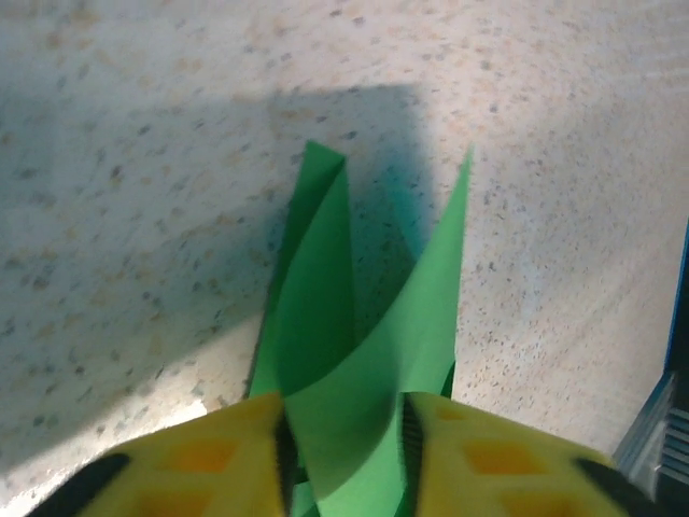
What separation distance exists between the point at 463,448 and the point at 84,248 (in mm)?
81

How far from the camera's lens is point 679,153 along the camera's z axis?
0.375 meters

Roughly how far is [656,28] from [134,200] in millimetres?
342

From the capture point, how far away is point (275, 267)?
0.115 meters

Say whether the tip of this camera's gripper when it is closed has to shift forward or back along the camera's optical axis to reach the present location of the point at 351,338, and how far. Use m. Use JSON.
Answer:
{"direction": "forward", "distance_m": 0.045}

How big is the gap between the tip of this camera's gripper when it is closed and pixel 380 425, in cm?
2.0

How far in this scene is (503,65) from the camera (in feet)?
0.551

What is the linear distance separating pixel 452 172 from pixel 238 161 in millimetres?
89

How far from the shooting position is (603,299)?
31.0 cm

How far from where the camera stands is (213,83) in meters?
0.095

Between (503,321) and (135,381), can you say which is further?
(503,321)

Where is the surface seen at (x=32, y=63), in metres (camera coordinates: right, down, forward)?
(-0.055, -0.035, 0.074)

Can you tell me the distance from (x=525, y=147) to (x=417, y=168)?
0.253 feet

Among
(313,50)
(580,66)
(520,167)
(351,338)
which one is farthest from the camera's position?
(580,66)

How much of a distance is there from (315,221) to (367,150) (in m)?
0.029

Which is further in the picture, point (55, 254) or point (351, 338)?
point (351, 338)

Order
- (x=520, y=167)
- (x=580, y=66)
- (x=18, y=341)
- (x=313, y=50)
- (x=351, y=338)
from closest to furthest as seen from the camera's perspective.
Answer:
(x=18, y=341)
(x=313, y=50)
(x=351, y=338)
(x=520, y=167)
(x=580, y=66)

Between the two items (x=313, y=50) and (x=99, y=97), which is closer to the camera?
(x=99, y=97)

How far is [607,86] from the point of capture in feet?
0.792

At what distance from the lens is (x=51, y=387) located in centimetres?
8.5

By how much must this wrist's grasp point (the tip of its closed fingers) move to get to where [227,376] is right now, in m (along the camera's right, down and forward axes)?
(-0.032, -0.003, 0.019)

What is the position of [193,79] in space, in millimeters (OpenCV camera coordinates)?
(-33, -39, 92)

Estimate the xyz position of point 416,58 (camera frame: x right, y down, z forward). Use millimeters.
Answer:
(23, -65, 135)

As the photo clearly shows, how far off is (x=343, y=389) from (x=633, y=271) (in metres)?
0.353

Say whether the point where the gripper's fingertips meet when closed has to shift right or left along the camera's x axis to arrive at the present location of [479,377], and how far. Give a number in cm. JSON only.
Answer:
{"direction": "right", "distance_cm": 6.5}

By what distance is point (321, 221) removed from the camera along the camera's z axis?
0.121 meters

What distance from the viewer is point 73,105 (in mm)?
79
